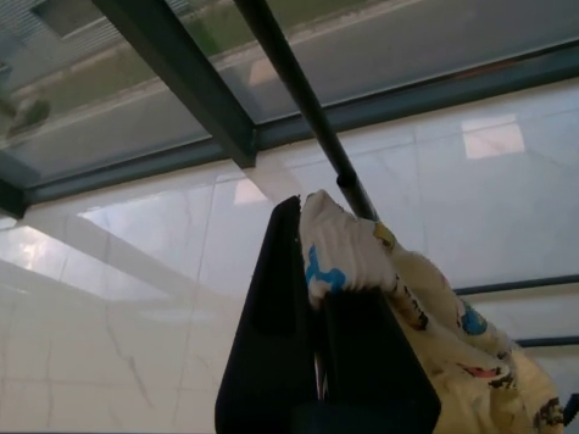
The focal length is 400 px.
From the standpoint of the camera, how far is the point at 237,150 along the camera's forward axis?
1.476 meters

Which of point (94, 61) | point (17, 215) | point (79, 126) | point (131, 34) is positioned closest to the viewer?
point (131, 34)

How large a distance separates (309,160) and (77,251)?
1.127 meters

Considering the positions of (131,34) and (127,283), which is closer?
(131,34)

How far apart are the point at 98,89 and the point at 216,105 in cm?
45.6

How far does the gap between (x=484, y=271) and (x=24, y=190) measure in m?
2.123

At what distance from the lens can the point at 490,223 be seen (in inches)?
45.98

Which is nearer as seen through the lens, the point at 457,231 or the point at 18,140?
the point at 457,231

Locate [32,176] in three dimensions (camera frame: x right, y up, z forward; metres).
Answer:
(-1.276, 0.204, 1.911)

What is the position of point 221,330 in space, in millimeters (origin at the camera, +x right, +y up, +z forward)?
(-232, -386, 1345)

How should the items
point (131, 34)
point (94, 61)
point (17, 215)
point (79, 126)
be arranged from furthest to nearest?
point (17, 215) → point (79, 126) → point (94, 61) → point (131, 34)

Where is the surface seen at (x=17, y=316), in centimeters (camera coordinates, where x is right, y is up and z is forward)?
(-123.9, -45.4, 174.8)

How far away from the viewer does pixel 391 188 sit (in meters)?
1.322

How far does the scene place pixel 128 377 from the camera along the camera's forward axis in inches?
55.30

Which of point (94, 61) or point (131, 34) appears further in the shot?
point (94, 61)

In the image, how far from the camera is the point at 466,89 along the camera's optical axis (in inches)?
51.42

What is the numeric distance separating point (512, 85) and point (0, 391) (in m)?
2.259

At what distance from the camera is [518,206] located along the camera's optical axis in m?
1.160

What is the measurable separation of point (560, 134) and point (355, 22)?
0.681 m

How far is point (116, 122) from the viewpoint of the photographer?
5.149 feet

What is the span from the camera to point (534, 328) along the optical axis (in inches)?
40.71

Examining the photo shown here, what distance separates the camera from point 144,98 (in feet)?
4.753

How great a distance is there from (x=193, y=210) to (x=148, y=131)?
377 millimetres
